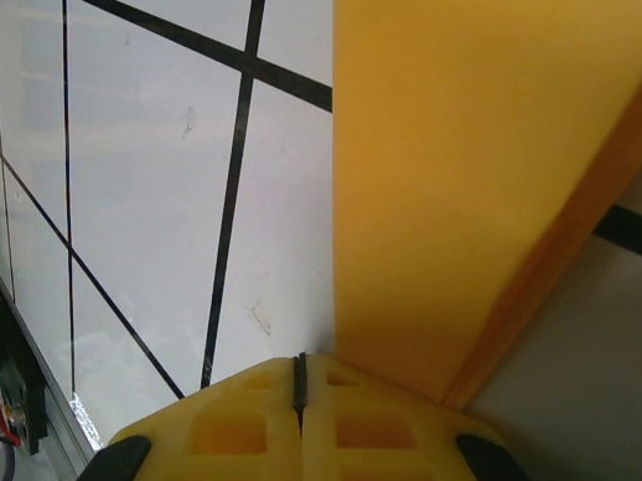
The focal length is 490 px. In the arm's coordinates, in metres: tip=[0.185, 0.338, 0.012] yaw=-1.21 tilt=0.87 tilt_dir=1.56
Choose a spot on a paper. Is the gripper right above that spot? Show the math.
Paper: at (477, 124)
Spot straight below the gripper: (318, 375)
Error right in the picture ≈ 0.034 m
Error up in the picture ≈ 0.049 m
Picture right, in the arm's axes = (cos(yaw), sin(yaw)) = (cos(-1.21), sin(-1.21)) = (0.353, -0.936)
Picture up, in the arm's axes = (-sin(yaw), cos(yaw)) = (0.936, 0.353)
Move = error right * picture right + error up * picture up = 0.034 * (0.353, -0.936) + 0.049 * (0.936, 0.353) = (0.058, -0.015) m
New position = tip + move = (0.185, 0.338) + (0.058, -0.015) = (0.243, 0.323) m
Distance to move = sqrt(0.058^2 + (-0.015)^2) = 0.060 m
Lined up (within 0.02 m)? 0.060 >= 0.02, so no
